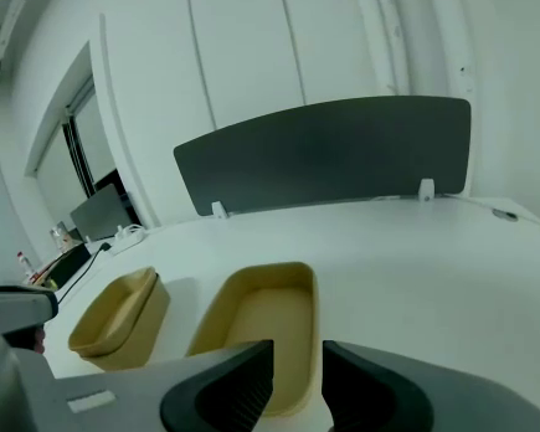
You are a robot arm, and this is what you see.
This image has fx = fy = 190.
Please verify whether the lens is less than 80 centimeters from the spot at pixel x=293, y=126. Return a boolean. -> true
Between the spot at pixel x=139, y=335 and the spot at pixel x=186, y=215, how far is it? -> approx. 657 millimeters
